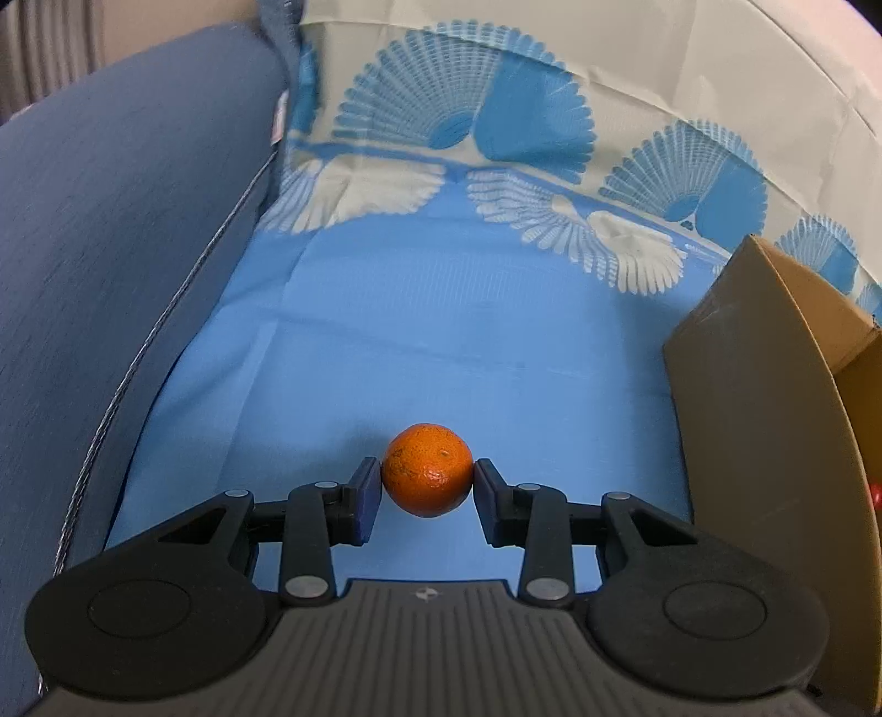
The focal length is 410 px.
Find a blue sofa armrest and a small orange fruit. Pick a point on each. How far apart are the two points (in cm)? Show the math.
Blue sofa armrest: pixel (136, 177), depth ≈ 16.0 cm
Small orange fruit: pixel (427, 461), depth ≈ 14.1 cm
Gap across the image ≈ 20.6 cm
Depth gap = 16.0 - 14.1 = 1.9 cm
Straight-line distance = √(gap across the image² + depth gap²) = √(20.6² + 1.9²) = 20.7 cm
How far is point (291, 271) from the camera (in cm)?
28.9
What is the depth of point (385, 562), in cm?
19.0
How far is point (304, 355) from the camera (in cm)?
25.3
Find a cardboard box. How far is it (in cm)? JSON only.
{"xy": [776, 362], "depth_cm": 18.5}
